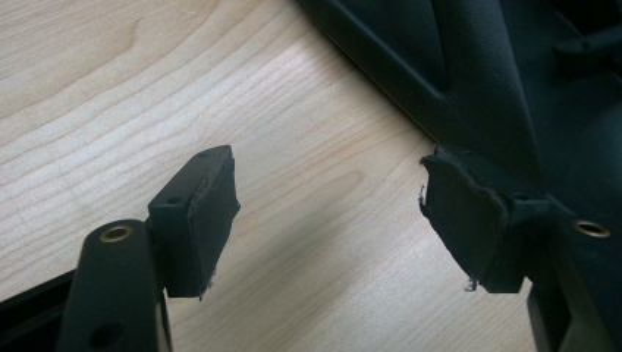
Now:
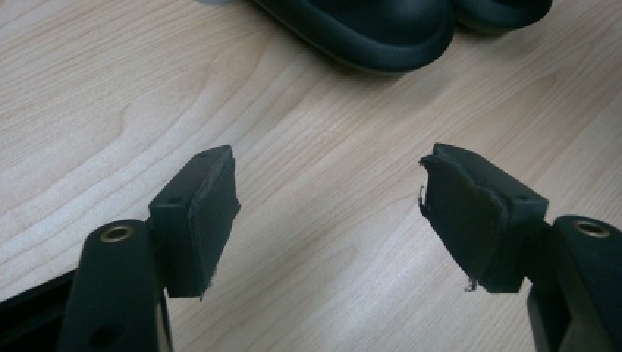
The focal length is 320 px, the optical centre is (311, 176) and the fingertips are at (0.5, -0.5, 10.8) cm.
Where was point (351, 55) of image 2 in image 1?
out of view
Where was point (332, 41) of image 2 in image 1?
out of view
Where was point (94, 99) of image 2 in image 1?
[107, 10]
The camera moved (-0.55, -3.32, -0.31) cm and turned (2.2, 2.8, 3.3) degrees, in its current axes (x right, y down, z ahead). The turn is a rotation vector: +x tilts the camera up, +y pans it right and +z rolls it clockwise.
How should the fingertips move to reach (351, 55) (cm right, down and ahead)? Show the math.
In image 1: out of view, so can't triangulate
Depth by eye ≈ 16.6 cm
Right of the camera = (x - centre x) · depth / focal length = (351 - 311) · 16.6 / 320 = 2.1 cm
Down from the camera = (y - centre y) · depth / focal length = (55 - 176) · 16.6 / 320 = -6.3 cm
Offset = (right, down, depth) - fingertips = (2.1, -6.3, 16.6) - (0.5, -0.5, 10.8) = (1.6, -5.8, 5.8) cm
Would closing now pinch that exact spot? no
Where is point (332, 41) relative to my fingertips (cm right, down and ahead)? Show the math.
In image 1: out of view, so can't triangulate
Depth by eye ≈ 16.6 cm
Right of the camera = (x - centre x) · depth / focal length = (332 - 311) · 16.6 / 320 = 1.1 cm
Down from the camera = (y - centre y) · depth / focal length = (41 - 176) · 16.6 / 320 = -7.0 cm
Offset = (right, down, depth) - fingertips = (1.1, -7.0, 16.6) - (0.5, -0.5, 10.8) = (0.6, -6.5, 5.8) cm
Would closing now pinch that exact spot? no
